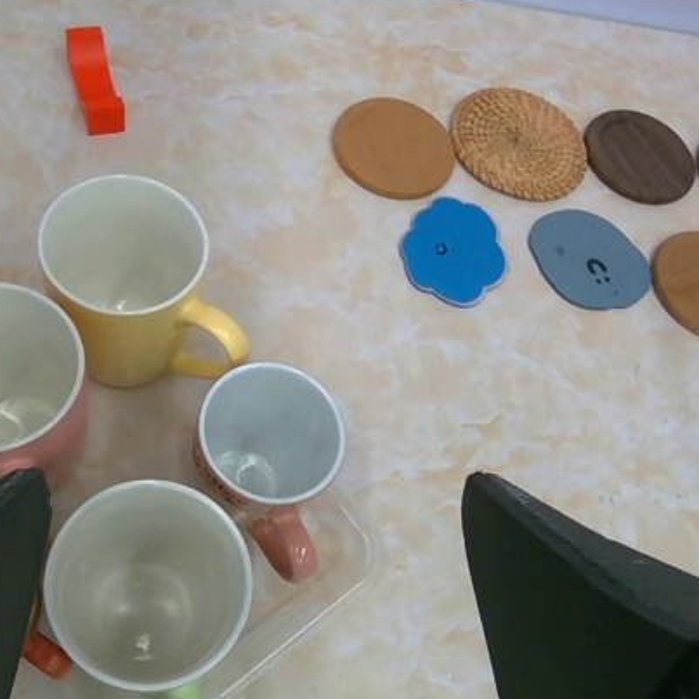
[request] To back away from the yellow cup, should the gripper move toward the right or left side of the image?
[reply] Right.
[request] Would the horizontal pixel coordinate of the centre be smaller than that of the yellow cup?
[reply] No.
